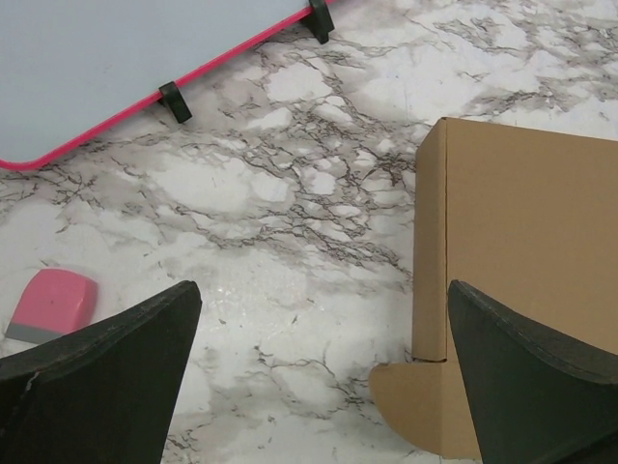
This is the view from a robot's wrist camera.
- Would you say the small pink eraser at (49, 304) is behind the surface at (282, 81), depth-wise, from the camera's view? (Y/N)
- N
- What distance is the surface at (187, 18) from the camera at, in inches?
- approx. 13.0 in
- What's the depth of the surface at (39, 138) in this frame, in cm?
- approx. 32.1 cm
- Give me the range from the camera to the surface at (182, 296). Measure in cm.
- approx. 13.5 cm
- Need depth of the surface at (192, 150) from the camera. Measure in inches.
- approx. 14.2 in
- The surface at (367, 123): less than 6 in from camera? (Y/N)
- N
